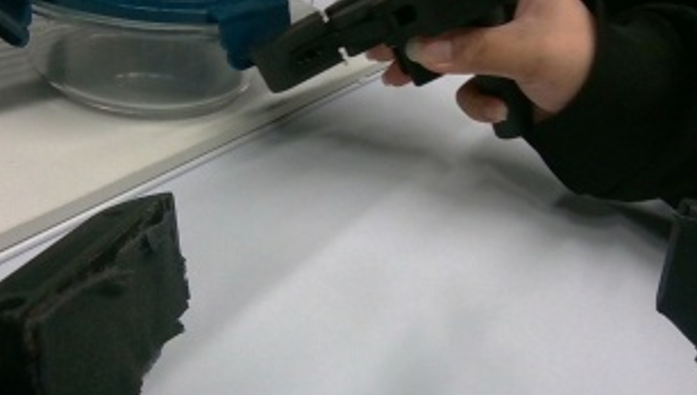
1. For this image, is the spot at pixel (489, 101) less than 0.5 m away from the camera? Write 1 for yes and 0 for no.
1
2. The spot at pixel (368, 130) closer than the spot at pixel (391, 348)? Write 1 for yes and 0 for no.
0
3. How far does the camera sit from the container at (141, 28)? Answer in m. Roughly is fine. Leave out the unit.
0.22
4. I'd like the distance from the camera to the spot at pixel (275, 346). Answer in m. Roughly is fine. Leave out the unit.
0.20
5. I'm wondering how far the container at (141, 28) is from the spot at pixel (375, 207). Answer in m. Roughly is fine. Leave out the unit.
0.14
